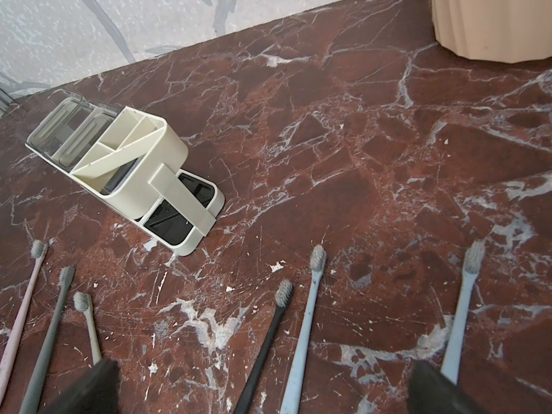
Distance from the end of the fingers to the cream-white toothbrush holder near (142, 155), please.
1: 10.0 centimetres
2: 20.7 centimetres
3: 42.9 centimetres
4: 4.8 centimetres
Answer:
2
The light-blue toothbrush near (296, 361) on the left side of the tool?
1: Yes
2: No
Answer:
2
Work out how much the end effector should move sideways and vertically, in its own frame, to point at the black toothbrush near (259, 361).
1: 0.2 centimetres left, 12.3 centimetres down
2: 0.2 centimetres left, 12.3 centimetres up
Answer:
1
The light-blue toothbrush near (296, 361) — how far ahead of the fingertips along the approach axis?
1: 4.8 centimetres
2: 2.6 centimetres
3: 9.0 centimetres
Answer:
3
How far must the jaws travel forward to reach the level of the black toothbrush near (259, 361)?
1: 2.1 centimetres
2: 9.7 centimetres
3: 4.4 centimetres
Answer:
2
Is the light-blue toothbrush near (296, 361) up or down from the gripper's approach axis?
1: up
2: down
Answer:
2
